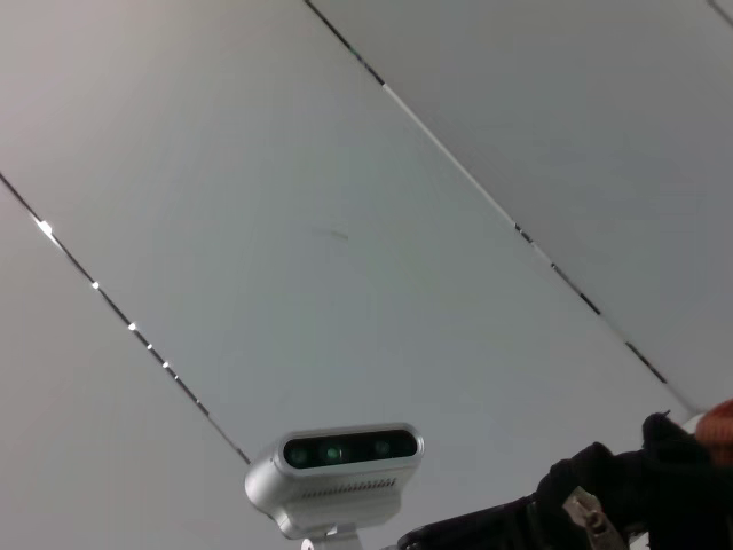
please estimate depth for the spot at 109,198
774 mm
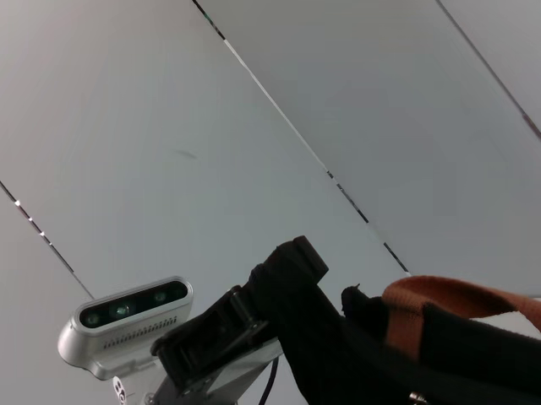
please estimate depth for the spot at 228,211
799 mm
